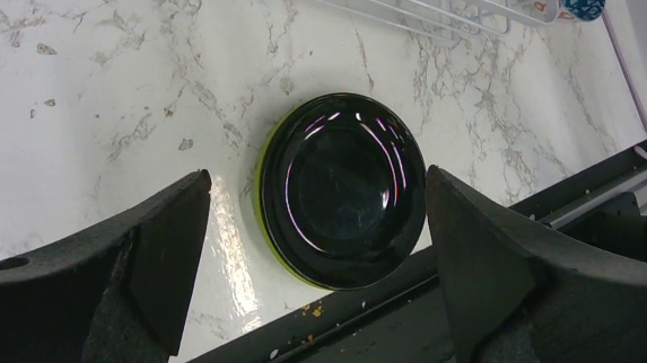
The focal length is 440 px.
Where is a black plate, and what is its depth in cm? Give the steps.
Location: (341, 188)
Edge pixels: (337, 289), (342, 94)
Span in pixels = √((342 - 337)² + (289 - 94)²) = 195 px
Actual span ≈ 14.5 cm
Depth = focal length × actual span / span in pixels = 440 × 14.5 / 195 = 32.7 cm
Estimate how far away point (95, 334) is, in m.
0.075
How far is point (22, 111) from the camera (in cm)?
26.2
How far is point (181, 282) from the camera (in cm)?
11.8
